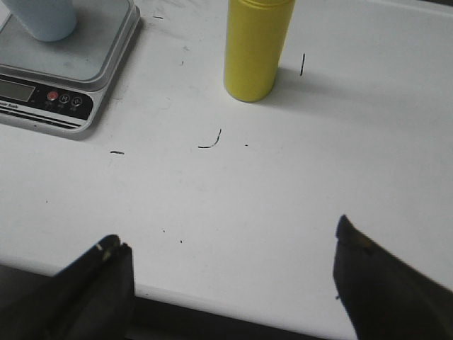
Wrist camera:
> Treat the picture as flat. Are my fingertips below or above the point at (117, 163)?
below
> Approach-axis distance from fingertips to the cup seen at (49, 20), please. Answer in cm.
31.0 centimeters
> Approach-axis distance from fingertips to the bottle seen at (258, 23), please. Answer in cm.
26.2 centimeters
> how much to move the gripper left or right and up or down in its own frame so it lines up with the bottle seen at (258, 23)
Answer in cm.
2.8 centimeters to the right; 7.7 centimeters up
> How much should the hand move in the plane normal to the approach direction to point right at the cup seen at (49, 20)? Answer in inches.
7.6 inches to the left; 3.1 inches up
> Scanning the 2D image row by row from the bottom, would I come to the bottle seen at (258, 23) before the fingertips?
no
